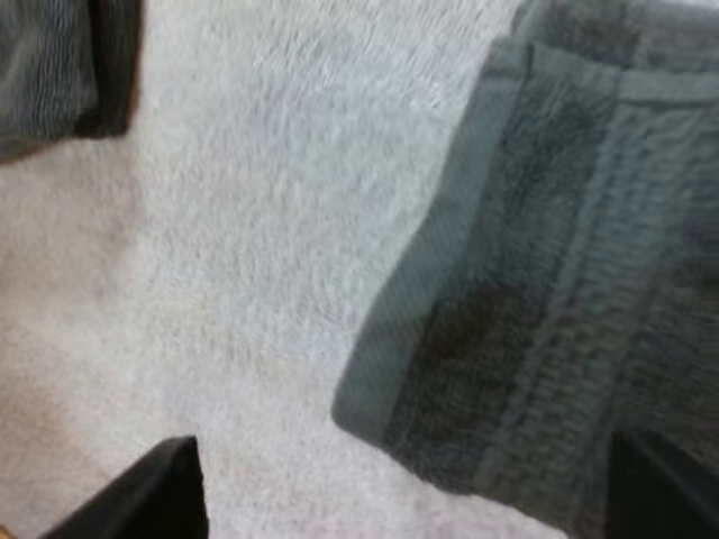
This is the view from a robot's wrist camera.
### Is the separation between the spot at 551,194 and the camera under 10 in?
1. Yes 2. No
1. Yes

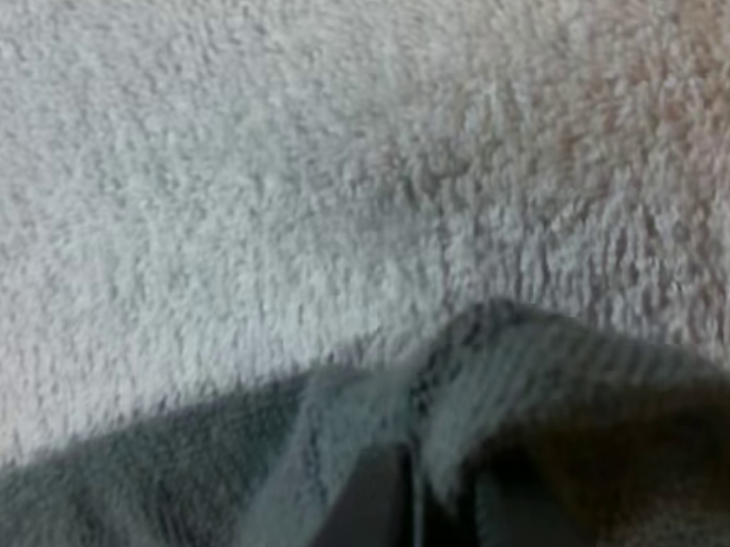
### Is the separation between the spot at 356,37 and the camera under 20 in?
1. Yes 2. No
1. Yes

